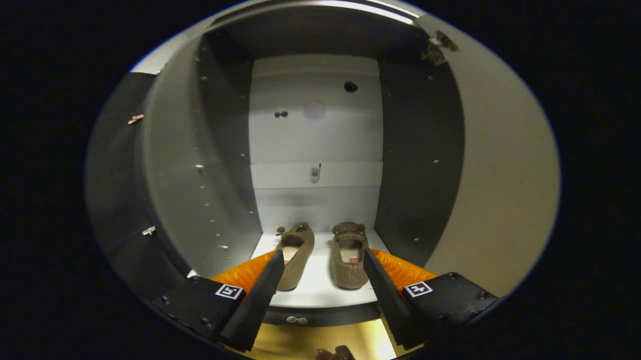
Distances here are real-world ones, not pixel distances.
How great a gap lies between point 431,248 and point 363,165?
278 millimetres

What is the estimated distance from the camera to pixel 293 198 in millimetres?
425

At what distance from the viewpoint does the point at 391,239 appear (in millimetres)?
361

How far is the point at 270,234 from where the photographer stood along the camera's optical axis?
44.7 cm

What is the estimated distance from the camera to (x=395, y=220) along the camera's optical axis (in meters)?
0.35

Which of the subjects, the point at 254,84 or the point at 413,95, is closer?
the point at 413,95

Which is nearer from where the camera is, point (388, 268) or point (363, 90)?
point (388, 268)

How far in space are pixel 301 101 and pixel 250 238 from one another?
39.7 cm

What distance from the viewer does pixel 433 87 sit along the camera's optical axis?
156mm

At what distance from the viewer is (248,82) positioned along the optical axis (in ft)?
0.94

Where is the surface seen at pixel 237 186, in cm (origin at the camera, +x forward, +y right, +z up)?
(30.5, -18.0, -0.1)

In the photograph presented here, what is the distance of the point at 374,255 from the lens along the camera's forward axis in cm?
12.7

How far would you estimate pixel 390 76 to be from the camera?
0.890 ft

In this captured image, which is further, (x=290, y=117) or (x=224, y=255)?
(x=290, y=117)

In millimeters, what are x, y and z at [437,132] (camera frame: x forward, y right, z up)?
(184, 163, 90)

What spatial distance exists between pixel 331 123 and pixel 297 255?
0.34 m

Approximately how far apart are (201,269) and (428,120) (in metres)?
0.40
